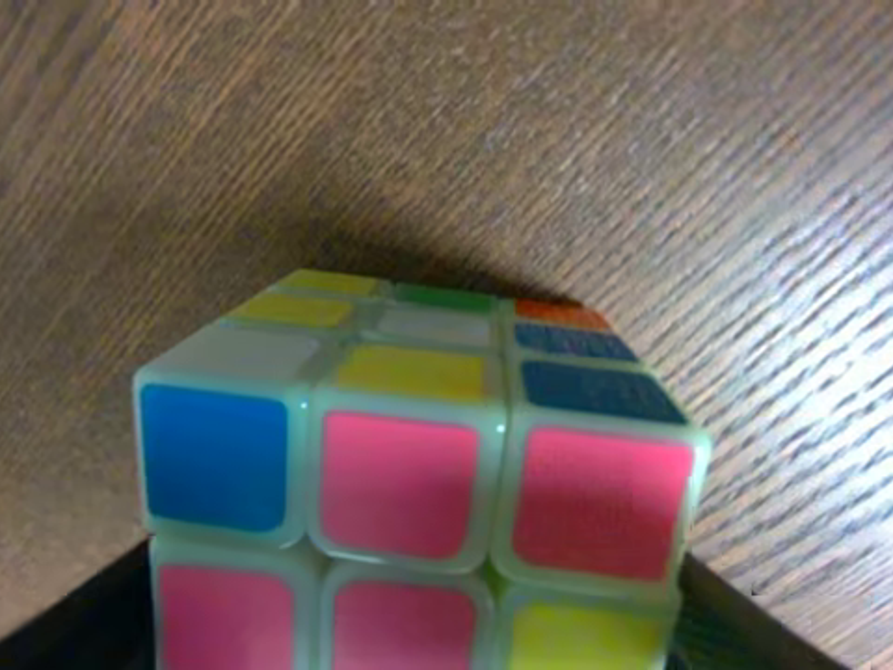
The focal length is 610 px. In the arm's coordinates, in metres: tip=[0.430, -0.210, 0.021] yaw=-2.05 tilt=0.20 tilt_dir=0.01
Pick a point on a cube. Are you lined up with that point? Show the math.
Cube: pixel (404, 620)
Where the gripper would land: (402, 468)
Error right in the picture ≈ 0.005 m
Error up in the picture ≈ 0.010 m, ignoring height (the point only appears below the landing spot because of the viewpoint)
Picture right, in the arm's axes = (cos(yaw), sin(yaw)) = (cos(-2.05), sin(-2.05)) = (-0.461, -0.887)
Picture up, in the arm's axes = (-sin(yaw), cos(yaw)) = (0.887, -0.461)
Move = error right * picture right + error up * picture up = 0.005 * (-0.461, -0.887) + 0.010 * (0.887, -0.461) = (0.007, -0.009) m
Target = tip + move = (0.430, -0.210) + (0.007, -0.009) = (0.437, -0.219) m
Distance to move = sqrt(0.007^2 + (-0.009)^2) = 0.011 m
Lined up (within 0.02 m)? 0.011 < 0.02, so yes
